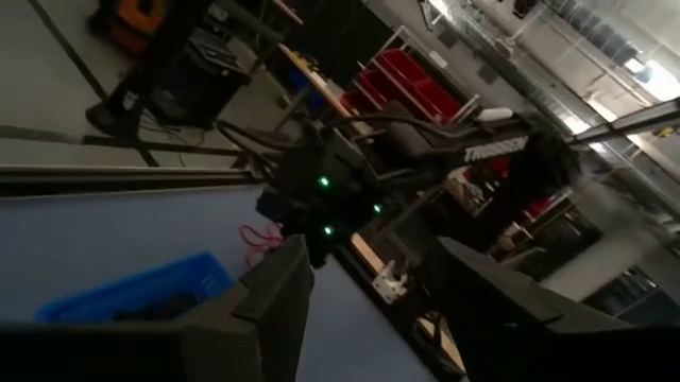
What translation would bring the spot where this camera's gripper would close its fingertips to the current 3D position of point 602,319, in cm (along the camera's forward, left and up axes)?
(-5.1, -3.5, -0.3)

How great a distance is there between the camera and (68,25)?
224.8 cm

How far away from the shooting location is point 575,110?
3953mm

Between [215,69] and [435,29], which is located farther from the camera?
[435,29]

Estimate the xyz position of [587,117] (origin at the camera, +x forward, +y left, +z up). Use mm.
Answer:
(3908, -2808, 884)

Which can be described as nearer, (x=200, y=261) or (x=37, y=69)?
(x=200, y=261)

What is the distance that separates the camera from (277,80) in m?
4.359

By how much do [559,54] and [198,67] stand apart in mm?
3549

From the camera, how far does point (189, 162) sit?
214.8 centimetres

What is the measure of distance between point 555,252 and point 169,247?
4894 mm

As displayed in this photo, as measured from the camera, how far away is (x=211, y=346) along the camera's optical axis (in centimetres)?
4.3

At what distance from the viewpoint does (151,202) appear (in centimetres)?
42.3

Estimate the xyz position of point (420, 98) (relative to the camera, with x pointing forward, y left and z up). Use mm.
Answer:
(3698, -838, 1035)

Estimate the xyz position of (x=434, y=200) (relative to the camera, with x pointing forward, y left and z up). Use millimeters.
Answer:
(2603, -693, -44)

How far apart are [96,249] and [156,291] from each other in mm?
84

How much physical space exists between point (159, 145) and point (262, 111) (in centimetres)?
178.7

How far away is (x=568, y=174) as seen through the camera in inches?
17.88

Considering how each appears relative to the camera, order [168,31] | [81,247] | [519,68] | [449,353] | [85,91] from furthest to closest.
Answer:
1. [519,68]
2. [85,91]
3. [168,31]
4. [449,353]
5. [81,247]

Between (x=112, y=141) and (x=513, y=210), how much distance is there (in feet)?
6.353

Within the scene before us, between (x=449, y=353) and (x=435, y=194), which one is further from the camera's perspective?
(x=435, y=194)

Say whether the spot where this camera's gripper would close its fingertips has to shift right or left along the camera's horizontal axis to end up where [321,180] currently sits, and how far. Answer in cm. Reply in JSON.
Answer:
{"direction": "left", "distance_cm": 3.0}

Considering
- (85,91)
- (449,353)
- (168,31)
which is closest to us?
(449,353)

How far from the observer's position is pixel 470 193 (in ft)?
8.313

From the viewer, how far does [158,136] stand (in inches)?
83.27

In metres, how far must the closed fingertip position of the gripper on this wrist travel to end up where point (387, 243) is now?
2.871

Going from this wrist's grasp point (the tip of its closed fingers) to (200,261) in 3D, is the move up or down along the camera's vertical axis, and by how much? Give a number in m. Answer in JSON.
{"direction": "down", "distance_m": 0.046}

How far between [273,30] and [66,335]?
12.684 feet
